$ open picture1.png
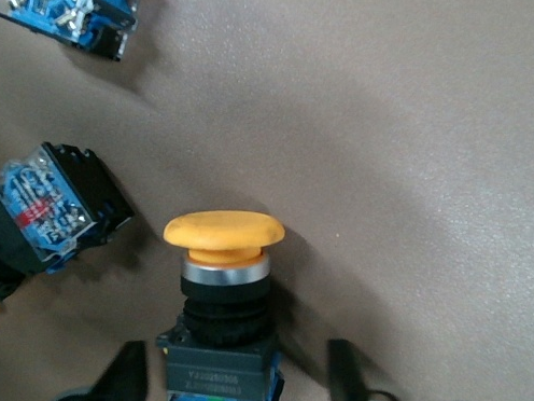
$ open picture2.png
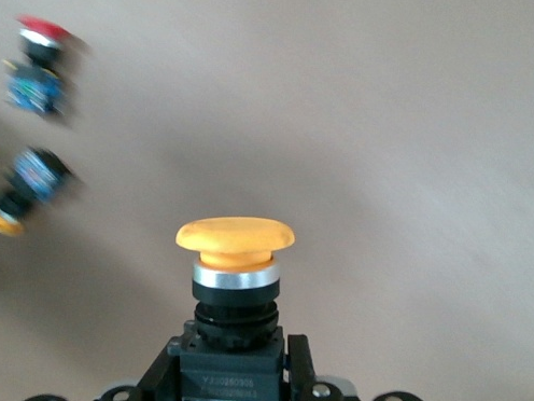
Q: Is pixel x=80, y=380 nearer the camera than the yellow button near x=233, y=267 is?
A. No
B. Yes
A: A. No
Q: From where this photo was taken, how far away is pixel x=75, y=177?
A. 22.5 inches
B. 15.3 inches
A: B. 15.3 inches
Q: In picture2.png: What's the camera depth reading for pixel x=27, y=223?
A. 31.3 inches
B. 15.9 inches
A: B. 15.9 inches
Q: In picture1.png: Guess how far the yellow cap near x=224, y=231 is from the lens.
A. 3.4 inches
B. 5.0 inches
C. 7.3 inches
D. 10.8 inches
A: B. 5.0 inches
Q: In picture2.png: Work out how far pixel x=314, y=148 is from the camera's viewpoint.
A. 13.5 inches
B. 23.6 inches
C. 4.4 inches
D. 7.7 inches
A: A. 13.5 inches
